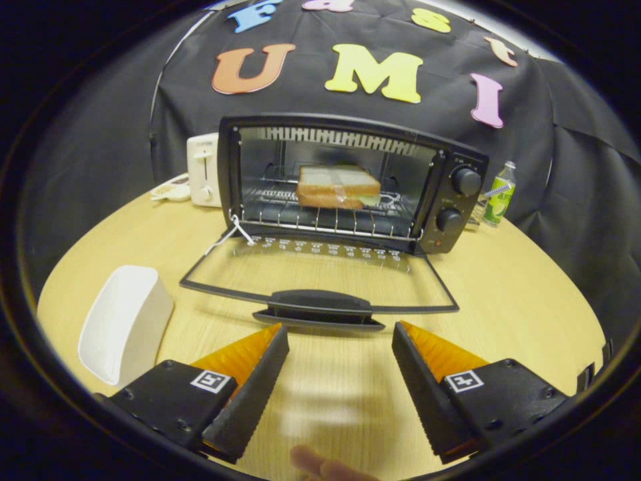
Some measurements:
Question: The surface at (364,228) from the apparently shallow handle near (318,308), distance? Measure in centimeters.
Answer: 16.1 centimetres

Question: What's the additional depth of the surface at (161,204) compared with the surface at (364,228)? Measure in centimeters.
Answer: 11.6 centimetres

Question: From this vantage point, how far off is the surface at (463,148)? Measure in centimeters.
Answer: 19.2 centimetres

Question: Would you say the surface at (384,266) is behind the apparently shallow handle near (318,308), depth-wise, from the camera's view?
Answer: Yes

Question: I want to know how far the surface at (161,204) is from the surface at (465,316). Measure in centimeters.
Answer: 62.4 centimetres

Question: how far away is the surface at (386,383) from the camera in this shot
Measure in centimeters.
Answer: 13.6 centimetres

Question: Distance of the surface at (384,266) relative to the surface at (463,148)? Measure in centimeters.
Answer: 20.6 centimetres

